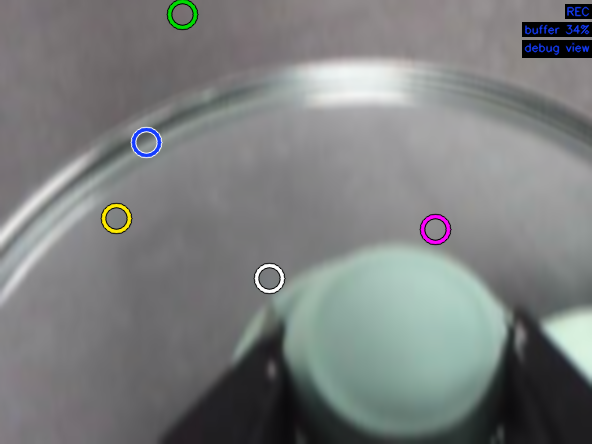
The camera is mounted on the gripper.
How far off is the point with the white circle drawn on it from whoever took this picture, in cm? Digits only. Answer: 18.0
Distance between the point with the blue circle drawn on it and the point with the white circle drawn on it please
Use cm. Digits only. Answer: 3.8
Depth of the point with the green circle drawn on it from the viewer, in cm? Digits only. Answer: 49.3
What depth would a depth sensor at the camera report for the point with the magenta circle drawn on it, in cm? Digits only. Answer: 18.8
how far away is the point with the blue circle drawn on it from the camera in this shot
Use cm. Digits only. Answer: 16.6
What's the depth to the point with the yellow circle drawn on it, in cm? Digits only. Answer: 16.7
